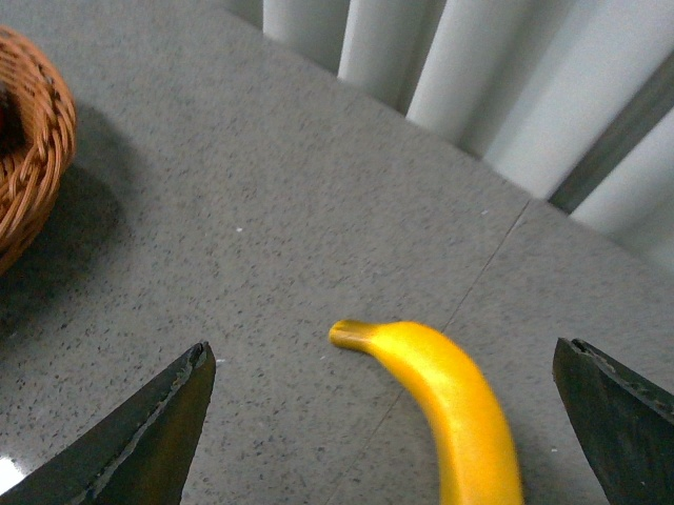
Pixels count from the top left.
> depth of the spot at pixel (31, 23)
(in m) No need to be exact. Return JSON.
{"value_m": 0.40}
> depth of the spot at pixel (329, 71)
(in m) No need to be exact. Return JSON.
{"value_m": 0.44}
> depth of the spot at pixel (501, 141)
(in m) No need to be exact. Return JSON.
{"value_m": 0.39}
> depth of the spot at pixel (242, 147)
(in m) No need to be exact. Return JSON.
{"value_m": 0.34}
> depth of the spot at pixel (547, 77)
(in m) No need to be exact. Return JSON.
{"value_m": 0.33}
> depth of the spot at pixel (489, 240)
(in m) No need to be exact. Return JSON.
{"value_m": 0.33}
